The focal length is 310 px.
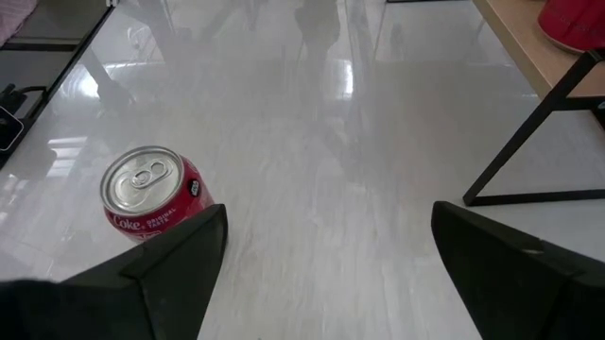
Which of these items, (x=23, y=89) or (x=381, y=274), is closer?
(x=381, y=274)

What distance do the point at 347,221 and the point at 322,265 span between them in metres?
0.05

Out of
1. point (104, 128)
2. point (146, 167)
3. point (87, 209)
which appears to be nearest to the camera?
point (146, 167)

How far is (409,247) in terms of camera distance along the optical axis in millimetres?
302

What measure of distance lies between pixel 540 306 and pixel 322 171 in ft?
0.96

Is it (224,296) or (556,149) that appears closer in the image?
(224,296)

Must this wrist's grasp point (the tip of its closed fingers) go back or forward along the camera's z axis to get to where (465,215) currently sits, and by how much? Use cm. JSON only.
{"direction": "back", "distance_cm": 1.7}

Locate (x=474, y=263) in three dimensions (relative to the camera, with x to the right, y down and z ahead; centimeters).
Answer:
(4.8, 2.5, 8.5)

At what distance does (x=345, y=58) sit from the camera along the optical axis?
1.531 ft

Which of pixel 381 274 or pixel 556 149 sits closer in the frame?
pixel 381 274

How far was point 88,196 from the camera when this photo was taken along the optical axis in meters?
0.34

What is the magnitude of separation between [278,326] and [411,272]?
133 mm

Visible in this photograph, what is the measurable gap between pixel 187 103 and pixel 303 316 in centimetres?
31.0

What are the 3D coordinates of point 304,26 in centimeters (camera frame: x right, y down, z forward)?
(0.6, -24.2, 51.3)

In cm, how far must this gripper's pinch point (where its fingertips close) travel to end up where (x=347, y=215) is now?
21.9

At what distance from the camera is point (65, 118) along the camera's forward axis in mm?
408

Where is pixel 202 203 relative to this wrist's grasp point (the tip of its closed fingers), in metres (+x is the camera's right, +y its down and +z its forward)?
(-0.081, 0.005, 0.111)

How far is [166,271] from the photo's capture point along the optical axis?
68mm

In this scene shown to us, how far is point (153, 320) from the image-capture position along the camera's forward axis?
2.51 inches

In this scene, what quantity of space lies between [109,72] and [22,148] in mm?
156

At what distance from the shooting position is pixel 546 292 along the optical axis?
0.206 feet

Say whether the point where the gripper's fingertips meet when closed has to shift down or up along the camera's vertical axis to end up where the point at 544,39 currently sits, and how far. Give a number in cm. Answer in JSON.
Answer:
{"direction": "up", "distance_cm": 12.1}

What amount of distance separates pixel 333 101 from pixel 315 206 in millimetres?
160

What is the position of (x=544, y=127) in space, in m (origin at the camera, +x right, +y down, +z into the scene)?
(0.305, -0.056, 0.382)

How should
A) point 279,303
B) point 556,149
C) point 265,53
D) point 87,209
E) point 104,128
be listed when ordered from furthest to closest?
point 265,53
point 104,128
point 556,149
point 87,209
point 279,303

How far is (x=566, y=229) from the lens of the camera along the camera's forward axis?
12.14 inches

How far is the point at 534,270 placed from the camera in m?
0.07
